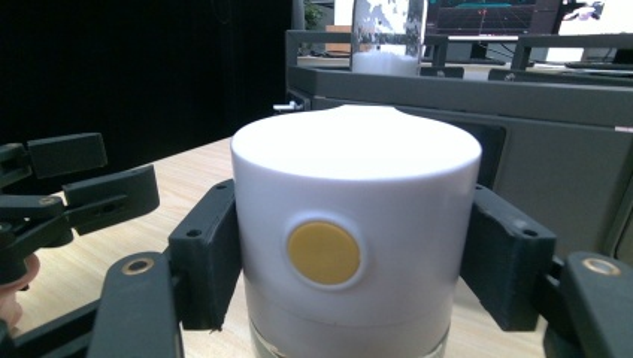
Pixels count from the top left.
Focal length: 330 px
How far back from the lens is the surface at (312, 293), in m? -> 0.065 metres
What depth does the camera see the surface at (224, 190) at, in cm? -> 9.3 centimetres
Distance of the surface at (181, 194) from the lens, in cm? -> 34.0 centimetres
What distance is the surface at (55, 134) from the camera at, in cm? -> 111.2 centimetres
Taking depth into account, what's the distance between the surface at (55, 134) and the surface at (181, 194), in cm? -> 109.3 centimetres
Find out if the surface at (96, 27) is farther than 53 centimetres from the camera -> yes
